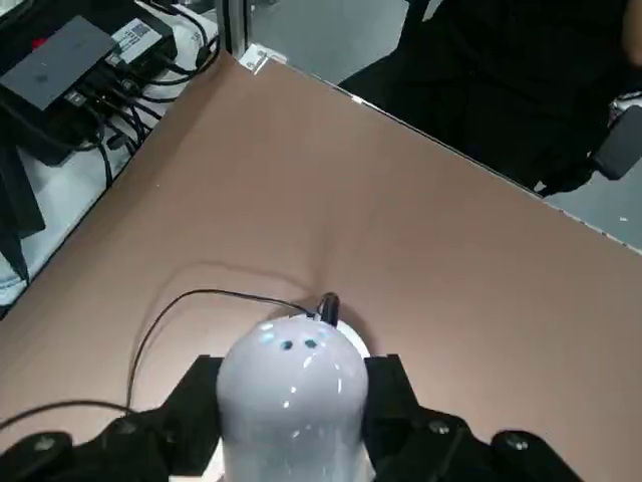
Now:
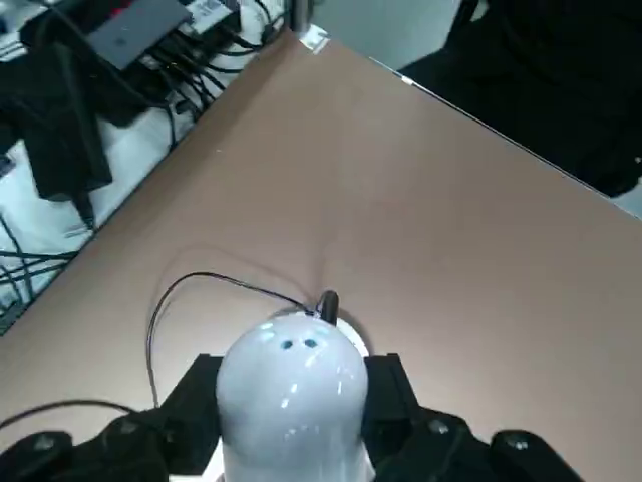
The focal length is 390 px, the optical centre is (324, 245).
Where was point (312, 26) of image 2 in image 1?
[251, 45]
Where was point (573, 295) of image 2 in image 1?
[524, 307]
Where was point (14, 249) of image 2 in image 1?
out of view
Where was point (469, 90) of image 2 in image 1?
[422, 95]
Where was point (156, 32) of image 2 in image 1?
[80, 66]
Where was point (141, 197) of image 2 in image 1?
[78, 241]
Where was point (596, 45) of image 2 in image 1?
[540, 48]
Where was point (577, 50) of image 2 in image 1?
[522, 53]
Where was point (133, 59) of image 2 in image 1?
[57, 97]
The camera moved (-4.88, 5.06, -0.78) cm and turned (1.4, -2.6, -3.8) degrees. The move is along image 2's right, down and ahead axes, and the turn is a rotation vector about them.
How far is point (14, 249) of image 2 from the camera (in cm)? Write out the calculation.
Match in image 1: out of view, so can't triangulate
Depth ≈ 47.1 cm
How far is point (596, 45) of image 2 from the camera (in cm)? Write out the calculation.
Match in image 1: (540, 48)
Lens distortion: small
Corrected for the turn = (540, 48) rotated by (-1.4, 2.6, 3.8) degrees = (574, 70)
Parallax in y = 70 - 45 = 25 px
Pixels from centre = 70 - 245 = -175 px
Depth = (focal length × move down - pixels from centre × move ahead) / parallax = (390 × 5.06 - (-175) × (-0.78)) / 25 = (1973.4 - 136.5) / 25 = 1836.9 / 25 = 73.5 cm
